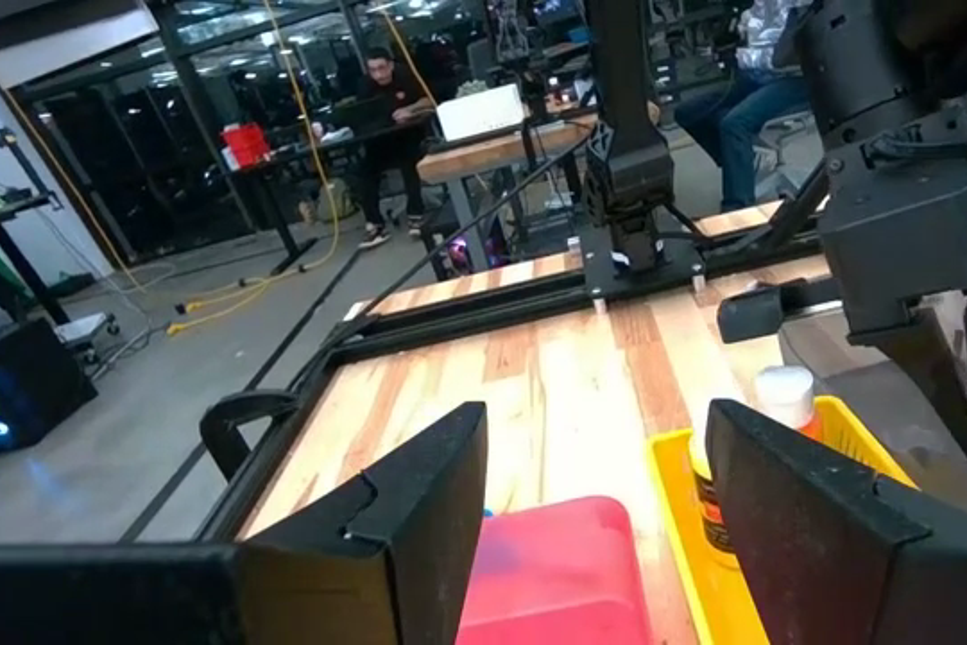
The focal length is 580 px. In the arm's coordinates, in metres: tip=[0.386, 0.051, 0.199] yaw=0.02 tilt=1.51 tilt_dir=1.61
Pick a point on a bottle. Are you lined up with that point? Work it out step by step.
Bottle: pixel (787, 382)
Spot straight below the gripper: below the picture
Offset right in the picture ≈ 0.078 m
Offset up in the picture ≈ 0.152 m
Picture right, in the arm's axes = (cos(yaw), sin(yaw)) = (cos(0.02), sin(0.02)) = (1.000, 0.020)
Picture up, in the arm's axes = (-sin(yaw), cos(yaw)) = (-0.020, 1.000)
Move = offset right × picture right + offset up × picture up = 0.078 × (1.000, 0.020) + 0.152 × (-0.020, 1.000) = (0.075, 0.154) m
Goal = tip + move = (0.386, 0.051) + (0.075, 0.154) = (0.461, 0.205) m
Distance to move = √(0.075² + 0.154²) = 0.171 m
Lined up (within 0.02 m)? 0.171 ≥ 0.02, so no
